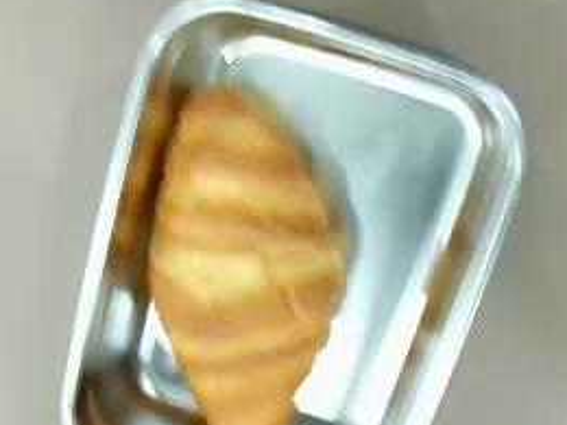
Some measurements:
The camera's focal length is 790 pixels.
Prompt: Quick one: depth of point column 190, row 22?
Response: approximately 24.3 cm

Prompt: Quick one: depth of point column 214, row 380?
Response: approximately 28.5 cm

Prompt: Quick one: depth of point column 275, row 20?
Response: approximately 23.7 cm

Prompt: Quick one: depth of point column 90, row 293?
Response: approximately 27.5 cm

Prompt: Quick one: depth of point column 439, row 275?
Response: approximately 29.2 cm

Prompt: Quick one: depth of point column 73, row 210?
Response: approximately 32.6 cm

